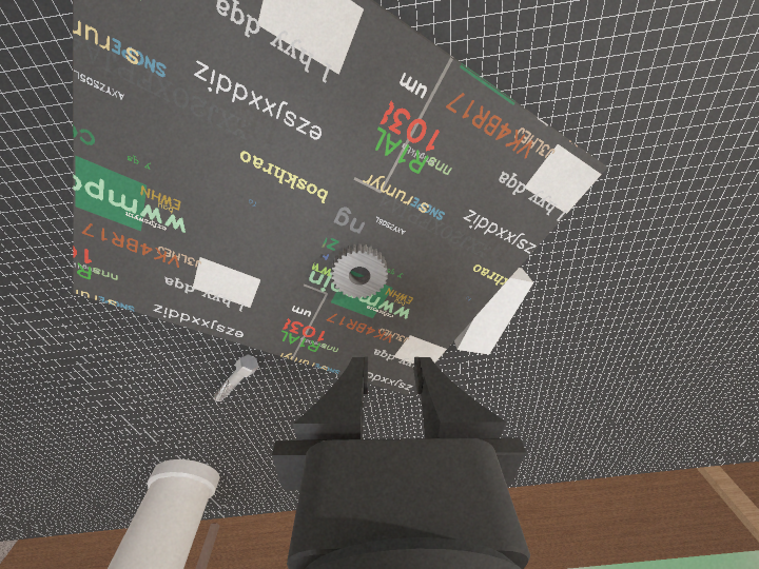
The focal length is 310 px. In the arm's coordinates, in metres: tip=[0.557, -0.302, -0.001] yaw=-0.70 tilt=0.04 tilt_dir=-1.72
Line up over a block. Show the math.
Block: at (494, 315)
Spot straight below the gripper: (383, 285)
Error right in the picture ≈ 0.104 m
Error up in the picture ≈ -0.061 m
Picture right, in the arm's axes = (cos(yaw), sin(yaw)) = (cos(-0.70), sin(-0.70)) = (0.765, -0.644)
Picture up, in the arm's axes = (-sin(yaw), cos(yaw)) = (0.644, 0.765)
Move = error right × picture right + error up × picture up = 0.104 × (0.765, -0.644) + (-0.061) × (0.644, 0.765) = (0.040, -0.114) m
Goal = tip + move = (0.557, -0.302) + (0.040, -0.114) = (0.597, -0.416) m
Length of the move = √(0.040² + (-0.114)²) = 0.121 m
Lined up before moving (within 0.02 m)? 0.121 ≥ 0.02, so no
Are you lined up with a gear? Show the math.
Gear: at (356, 282)
Spot straight below the gripper: (383, 285)
Error right in the picture ≈ -0.018 m
Error up in the picture ≈ 0.007 m
Picture right, in the arm's axes = (cos(yaw), sin(yaw)) = (cos(-0.70), sin(-0.70)) = (0.765, -0.644)
Picture up, in the arm's axes = (-sin(yaw), cos(yaw)) = (0.644, 0.765)
Move = error right × picture right + error up × picture up = -0.018 × (0.765, -0.644) + 0.007 × (0.644, 0.765) = (-0.009, 0.017) m
Goal = tip + move = (0.557, -0.302) + (-0.009, 0.017) = (0.548, -0.285) m
Length of the move = √((-0.009)² + 0.017²) = 0.019 m
Lined up (within 0.02 m)? 0.019 < 0.02, so yes
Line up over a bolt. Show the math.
Bolt: at (242, 369)
Spot straight below the gripper: (383, 285)
Error right in the picture ≈ -0.136 m
Error up in the picture ≈ -0.130 m
Picture right, in the arm's axes = (cos(yaw), sin(yaw)) = (cos(-0.70), sin(-0.70)) = (0.765, -0.644)
Picture up, in the arm's axes = (-sin(yaw), cos(yaw)) = (0.644, 0.765)
Move = error right × picture right + error up × picture up = -0.136 × (0.765, -0.644) + (-0.130) × (0.644, 0.765) = (-0.188, -0.012) m
Goal = tip + move = (0.557, -0.302) + (-0.188, -0.012) = (0.369, -0.314) m
Length of the move = √((-0.188)² + (-0.012)²) = 0.188 m
Lined up before moving (within 0.02 m)? 0.188 ≥ 0.02, so no
